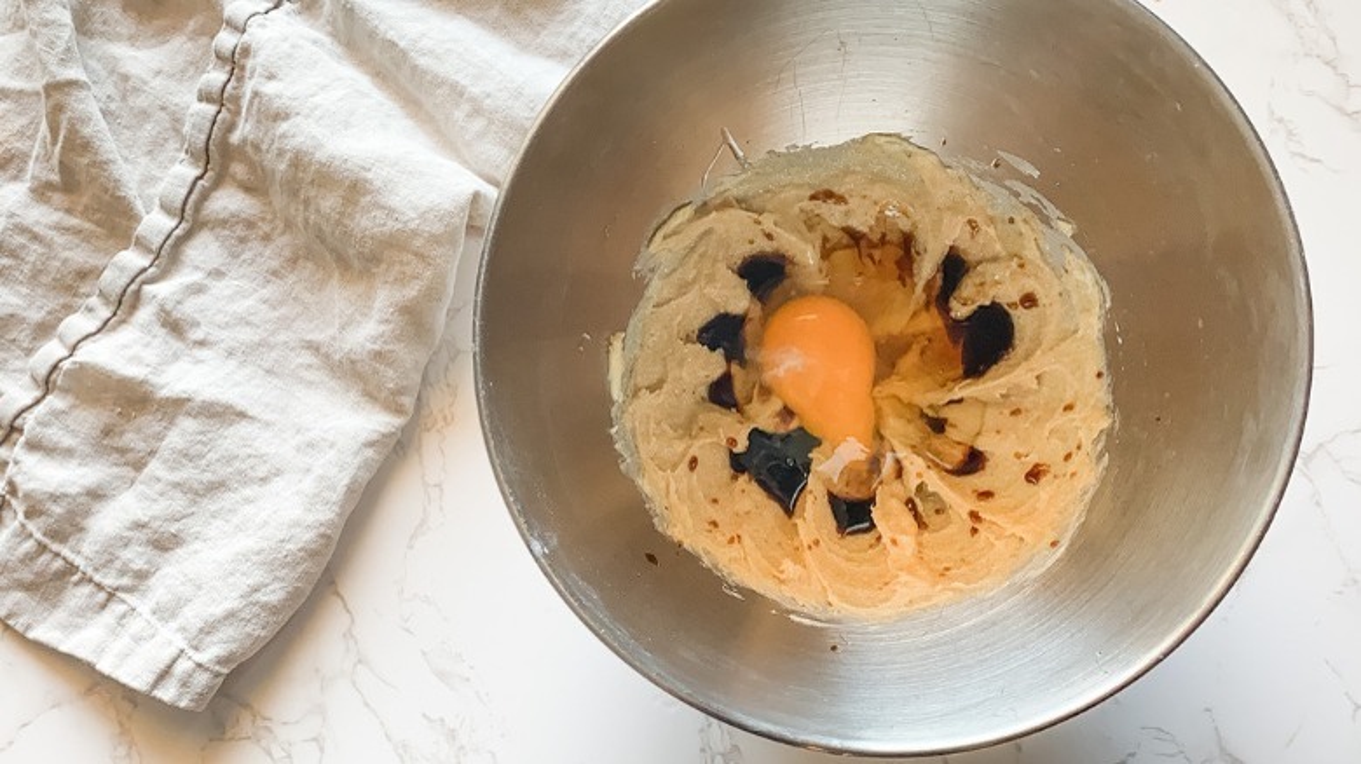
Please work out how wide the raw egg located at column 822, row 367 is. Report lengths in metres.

around 0.033 metres

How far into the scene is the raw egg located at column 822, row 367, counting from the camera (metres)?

around 0.566 metres

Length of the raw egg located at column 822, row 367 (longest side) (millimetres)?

around 50 millimetres

